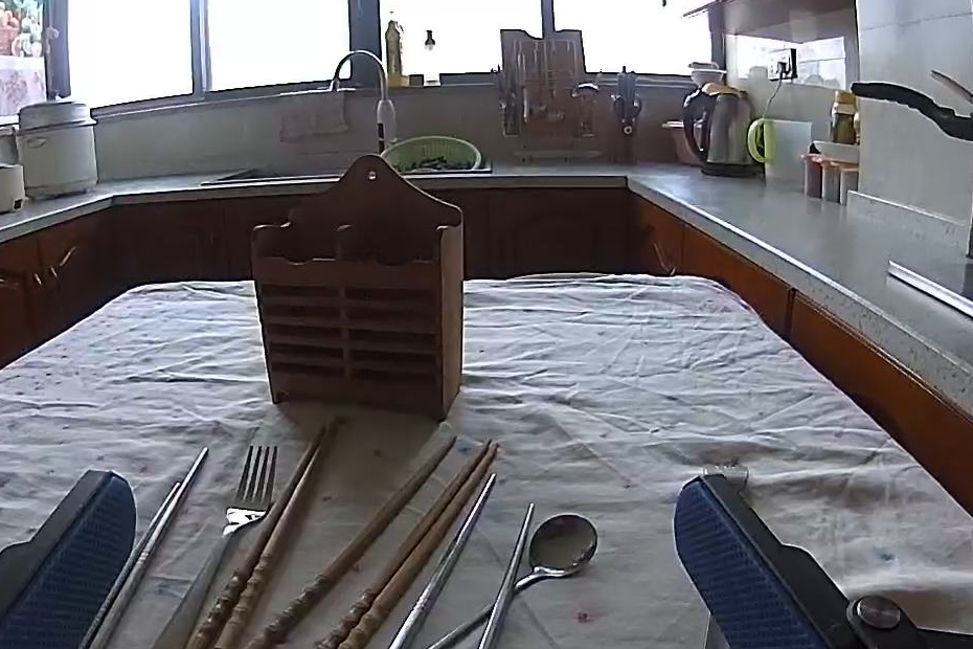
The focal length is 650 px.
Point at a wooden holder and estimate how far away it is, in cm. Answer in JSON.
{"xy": [363, 275], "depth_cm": 44.7}
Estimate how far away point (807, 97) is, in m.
1.448
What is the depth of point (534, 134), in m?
1.891
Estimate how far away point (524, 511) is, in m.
0.341
